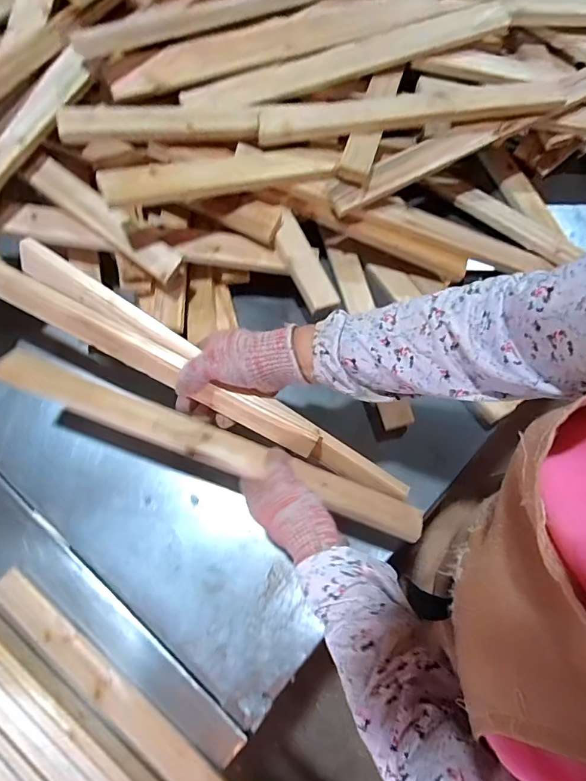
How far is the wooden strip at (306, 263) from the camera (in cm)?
58.3
